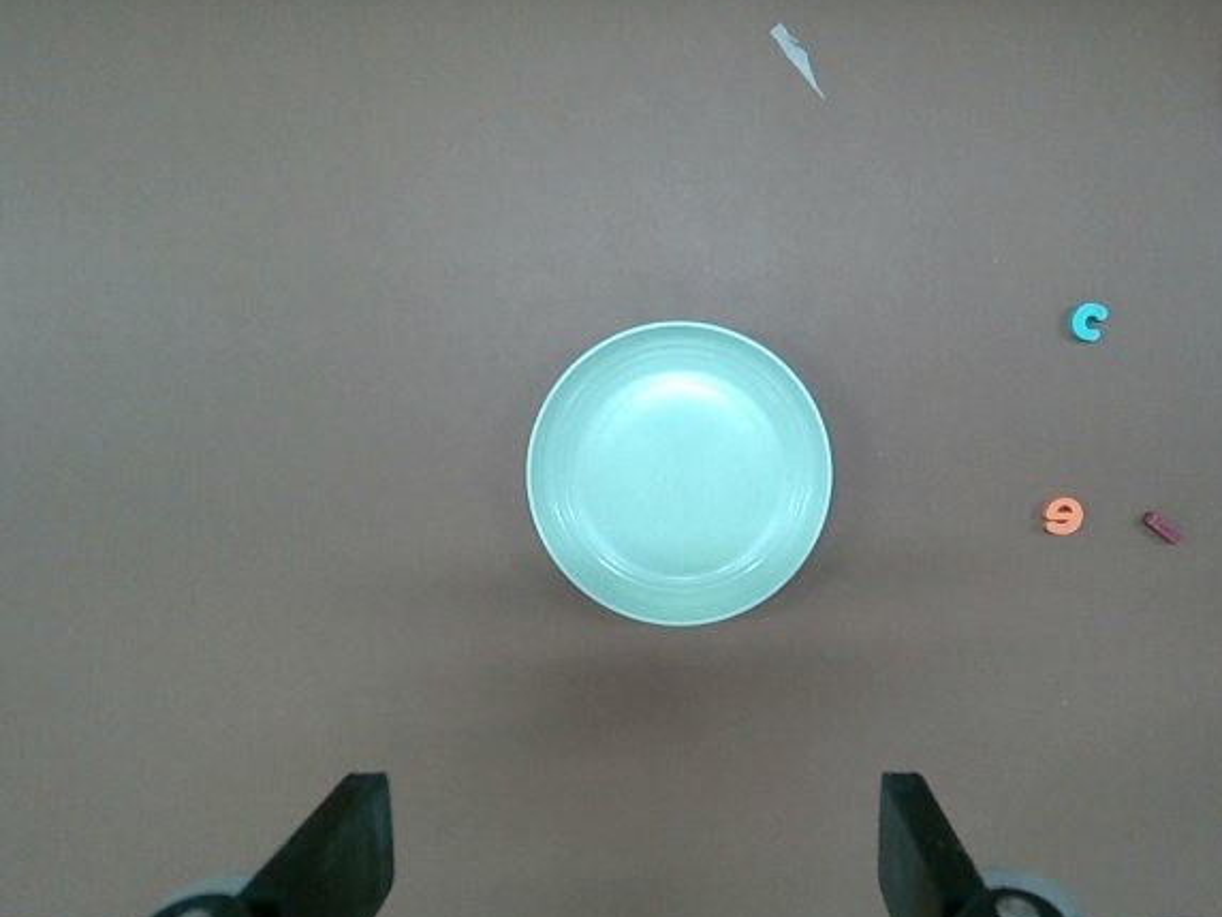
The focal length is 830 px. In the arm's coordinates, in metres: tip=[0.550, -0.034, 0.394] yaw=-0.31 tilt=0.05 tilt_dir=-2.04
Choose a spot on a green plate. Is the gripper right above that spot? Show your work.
Green plate: at (680, 447)
Going straight down, the gripper lands at: (680, 489)
Offset right in the image ~ 0.001 m
Offset up in the image ~ 0.028 m
Image right, in the arm's axes = (cos(yaw), sin(yaw)) = (cos(-0.31), sin(-0.31)) = (0.952, -0.305)
Image up, in the arm's axes = (-sin(yaw), cos(yaw)) = (0.305, 0.952)
Move = offset right * image right + offset up * image up = 0.001 * (0.952, -0.305) + 0.028 * (0.305, 0.952) = (0.009, 0.026) m
New position = tip + move = (0.550, -0.034) + (0.009, 0.026) = (0.559, -0.008) m
Distance to move = sqrt(0.009**2 + 0.026**2) = 0.028 m
Lined up (within 0.02 m)? 0.028 >= 0.02, so no
